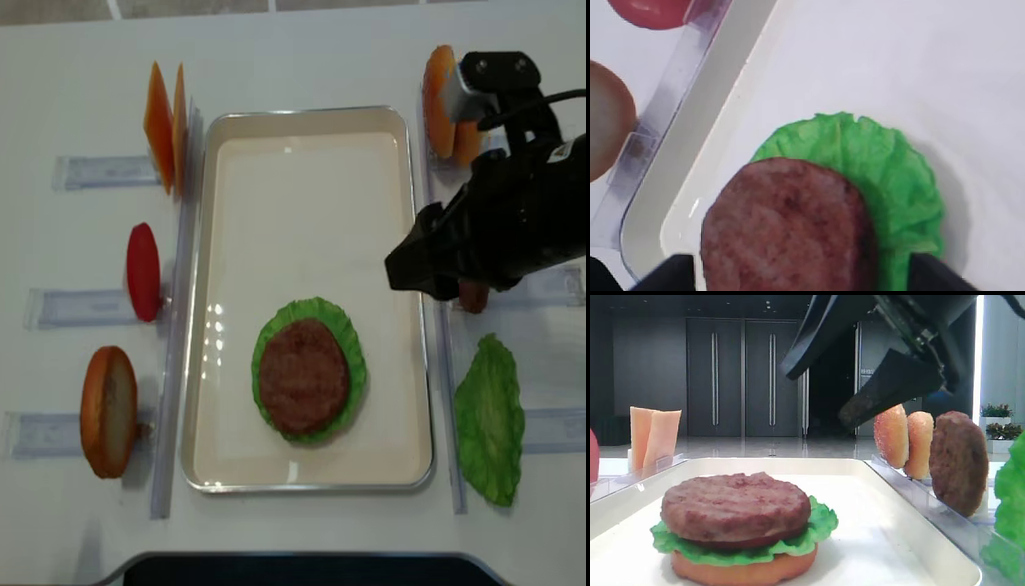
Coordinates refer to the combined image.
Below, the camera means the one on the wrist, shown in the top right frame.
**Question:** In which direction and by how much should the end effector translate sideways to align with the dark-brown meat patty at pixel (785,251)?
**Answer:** left: 0.6 cm

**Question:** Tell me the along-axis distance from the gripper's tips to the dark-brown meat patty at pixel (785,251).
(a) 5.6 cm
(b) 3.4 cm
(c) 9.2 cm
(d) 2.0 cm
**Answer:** (a) 5.6 cm

